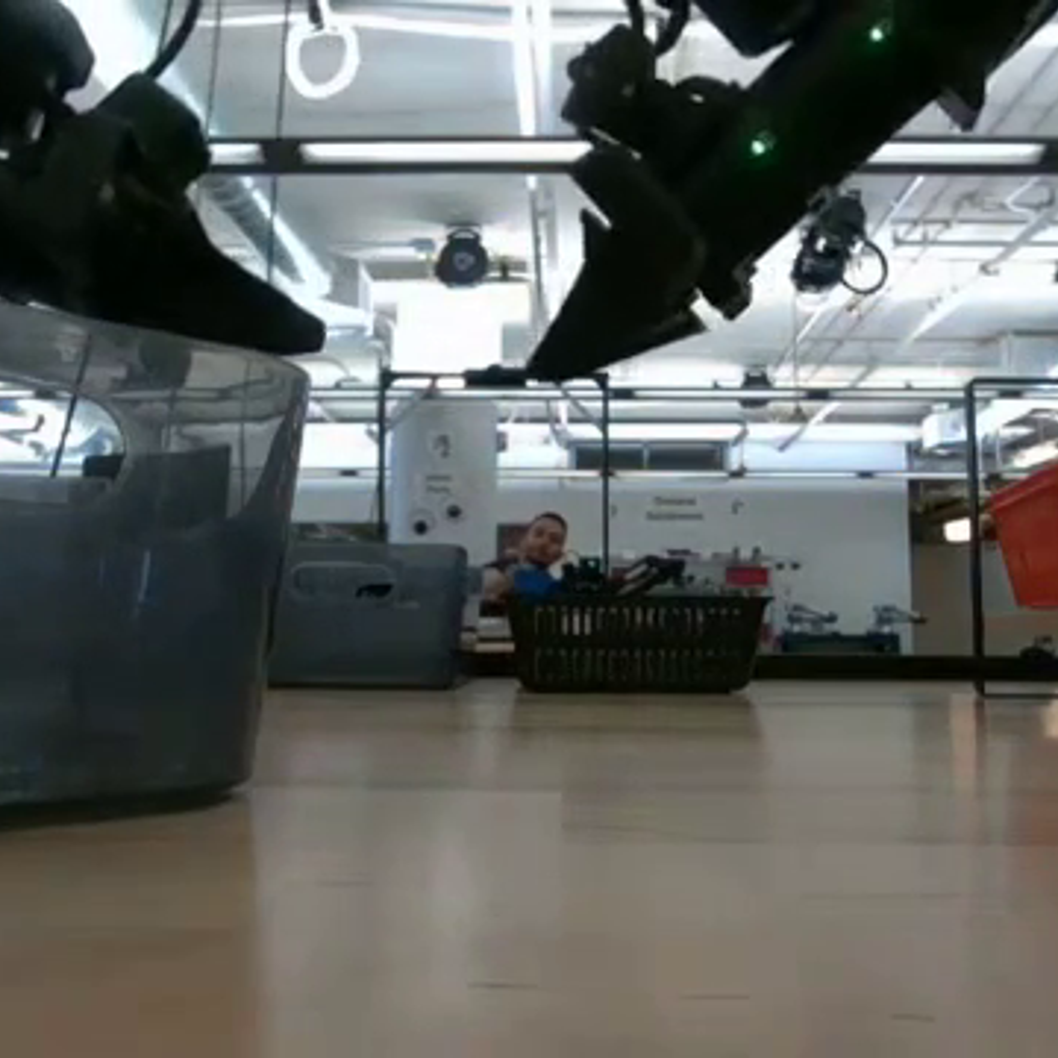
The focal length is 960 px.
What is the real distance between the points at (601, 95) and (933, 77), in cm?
13.0
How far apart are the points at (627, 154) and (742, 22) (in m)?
0.11
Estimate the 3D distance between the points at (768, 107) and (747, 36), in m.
0.05
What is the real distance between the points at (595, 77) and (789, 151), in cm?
8.3
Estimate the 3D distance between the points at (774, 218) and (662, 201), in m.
0.08
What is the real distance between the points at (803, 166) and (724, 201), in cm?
3.3
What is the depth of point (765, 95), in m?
0.38
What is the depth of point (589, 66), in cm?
39.3
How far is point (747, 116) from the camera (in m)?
0.39
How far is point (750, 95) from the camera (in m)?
0.39
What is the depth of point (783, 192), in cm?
39.0
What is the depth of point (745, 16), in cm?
39.3
